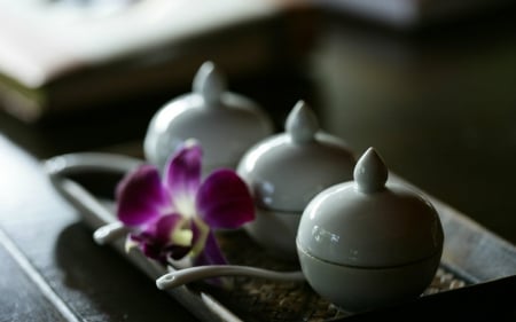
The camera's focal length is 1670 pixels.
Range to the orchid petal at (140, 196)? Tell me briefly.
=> About 760 mm from the camera.
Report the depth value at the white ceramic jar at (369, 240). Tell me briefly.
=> The depth is 669 mm.
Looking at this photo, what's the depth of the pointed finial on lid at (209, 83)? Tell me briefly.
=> Maybe 824 mm.
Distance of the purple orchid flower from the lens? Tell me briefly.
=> It's 754 mm away.
